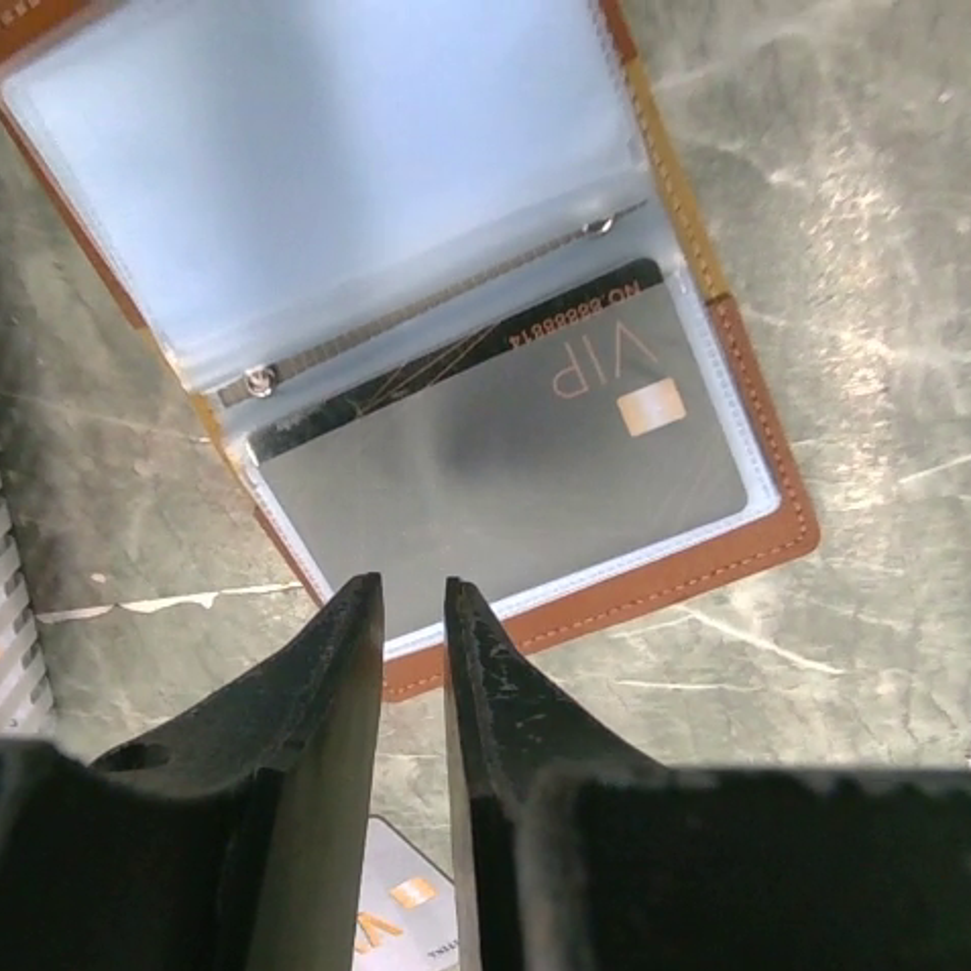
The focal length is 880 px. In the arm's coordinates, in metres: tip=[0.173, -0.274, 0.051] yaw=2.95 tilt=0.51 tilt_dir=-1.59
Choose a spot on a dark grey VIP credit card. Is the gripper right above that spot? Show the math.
Dark grey VIP credit card: at (520, 459)
Spot straight below the gripper: (434, 524)
Offset right in the image ≈ 0.017 m
Offset up in the image ≈ 0.014 m
Image right, in the arm's axes = (cos(yaw), sin(yaw)) = (cos(2.95), sin(2.95)) = (-0.982, 0.190)
Image up, in the arm's axes = (-sin(yaw), cos(yaw)) = (-0.190, -0.982)
Move = offset right × image right + offset up × image up = 0.017 × (-0.982, 0.190) + 0.014 × (-0.190, -0.982) = (-0.019, -0.011) m
Goal = tip + move = (0.173, -0.274) + (-0.019, -0.011) = (0.154, -0.285) m
Distance to move = √((-0.019)² + (-0.011)²) = 0.022 m
Lined up (within 0.02 m)? 0.022 ≥ 0.02, so no
